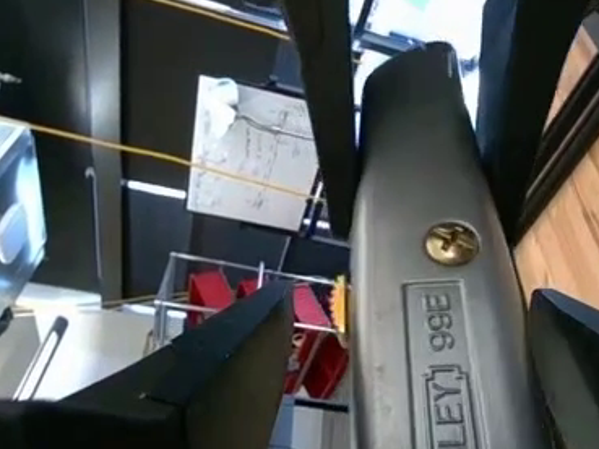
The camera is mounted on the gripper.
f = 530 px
How much distance separates the camera from the spot at 8,70?
[a] 3.46 meters
[b] 5.16 meters
Answer:
[a]
How big is the depth gap between the spot at 31,158 and the spot at 366,440?
[a] 7.10 meters
[b] 27.52 meters
[c] 13.98 meters
[d] 3.61 meters
Answer:
[d]
Can you tell how far the spot at 387,146 is from the camera?
[a] 0.42 meters
[b] 0.12 meters
[c] 0.22 meters
Answer:
[b]
Find the distance between the spot at 297,196 and the camera.
[a] 0.96 meters
[b] 7.49 meters
[c] 3.78 meters
[d] 1.90 meters
Answer:
[c]
Guess how far the spot at 0,89 is from the lens.
[a] 1.74 meters
[b] 7.19 meters
[c] 3.54 meters
Answer:
[c]
Give the depth of the spot at 49,83 relative to the camera.
[a] 2.12 meters
[b] 5.70 meters
[c] 1.29 meters
[d] 3.47 meters
Answer:
[d]
what's the real distance the spot at 31,158 to the spot at 366,440
[a] 14.05 meters
[b] 4.04 meters
[c] 7.54 meters
[d] 2.17 meters
Answer:
[b]
